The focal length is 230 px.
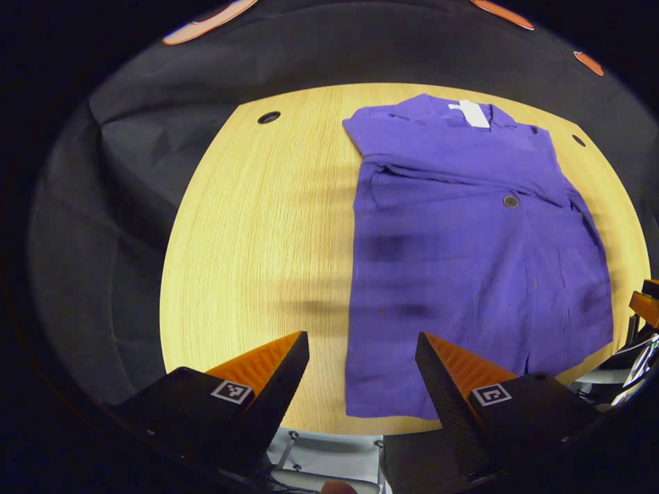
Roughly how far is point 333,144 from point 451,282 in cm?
31.1

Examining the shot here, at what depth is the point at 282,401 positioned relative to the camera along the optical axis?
0.281ft

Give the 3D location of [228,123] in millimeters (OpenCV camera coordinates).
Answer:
(-282, -367, 459)

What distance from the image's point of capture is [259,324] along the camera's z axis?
26.4cm

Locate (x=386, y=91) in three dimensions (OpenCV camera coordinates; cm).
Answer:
(12.2, -44.1, 40.9)

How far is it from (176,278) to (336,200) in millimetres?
312

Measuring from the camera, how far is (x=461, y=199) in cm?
25.8

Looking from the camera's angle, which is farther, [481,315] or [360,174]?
[360,174]

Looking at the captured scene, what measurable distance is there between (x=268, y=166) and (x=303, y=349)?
34.1cm

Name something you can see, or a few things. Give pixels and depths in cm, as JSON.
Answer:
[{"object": "light wooden desk", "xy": [250, 240], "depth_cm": 31.2}]

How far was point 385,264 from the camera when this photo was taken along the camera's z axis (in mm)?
252

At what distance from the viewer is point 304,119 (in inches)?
15.69

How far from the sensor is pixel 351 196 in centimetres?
30.2

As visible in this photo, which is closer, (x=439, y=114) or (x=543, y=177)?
(x=543, y=177)

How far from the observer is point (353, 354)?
0.221m

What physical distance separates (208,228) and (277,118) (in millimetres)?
314

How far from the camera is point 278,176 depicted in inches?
13.60

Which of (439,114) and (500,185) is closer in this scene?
(500,185)
